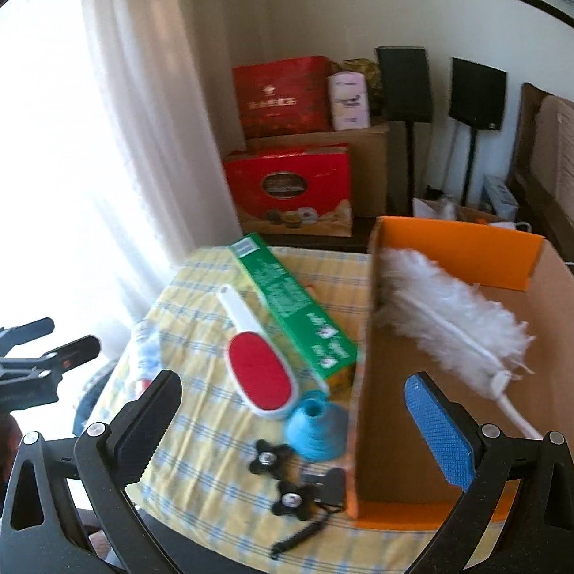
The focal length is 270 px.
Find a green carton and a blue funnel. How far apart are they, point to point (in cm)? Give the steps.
Green carton: pixel (316, 335), depth ≈ 24.5 cm
Blue funnel: pixel (316, 431), depth ≈ 19.3 cm
Difference in the image plane ≈ 6.9 cm
Depth difference = 24.5 - 19.3 = 5.2 cm
Distance = √(difference in the image plane² + depth difference²) = √(6.9² + 5.2²) = 8.6 cm
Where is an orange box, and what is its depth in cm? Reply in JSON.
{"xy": [397, 487], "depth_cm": 17.6}
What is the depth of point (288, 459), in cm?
20.6
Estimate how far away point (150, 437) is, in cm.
6.9
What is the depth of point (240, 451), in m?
0.209
